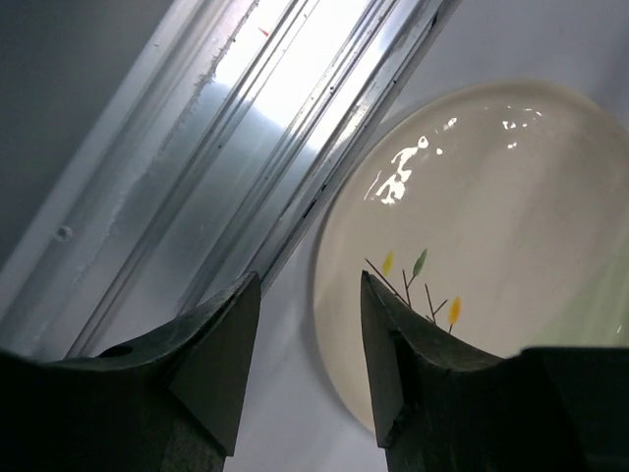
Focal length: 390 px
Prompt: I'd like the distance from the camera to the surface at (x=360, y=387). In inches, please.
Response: approximately 8.3 inches

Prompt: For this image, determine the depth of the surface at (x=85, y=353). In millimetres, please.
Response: approximately 181 millimetres

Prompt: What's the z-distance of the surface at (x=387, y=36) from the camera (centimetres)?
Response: approximately 18.5 centimetres

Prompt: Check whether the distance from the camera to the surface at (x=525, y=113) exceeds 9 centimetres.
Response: yes

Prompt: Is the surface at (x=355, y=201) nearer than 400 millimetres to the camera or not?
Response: yes

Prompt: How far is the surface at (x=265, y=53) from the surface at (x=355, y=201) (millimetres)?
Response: approximately 79 millimetres

